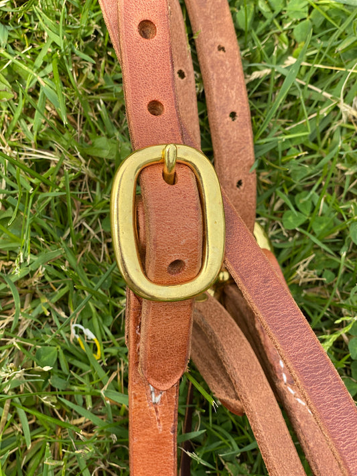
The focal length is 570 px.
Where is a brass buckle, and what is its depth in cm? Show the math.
Pixel: (129, 222)
Edges: (161, 146), (169, 300)
Apparent span = √((169 − 161)² + (300 − 146)²) = 154 px
Physical span ≈ 4.5 cm
Distance = focal length × physical span / apparent span = 570 × 4.5 / 154 = 16.7 cm
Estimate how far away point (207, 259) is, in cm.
16.8
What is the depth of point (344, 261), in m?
0.239
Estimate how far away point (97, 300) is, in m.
0.226
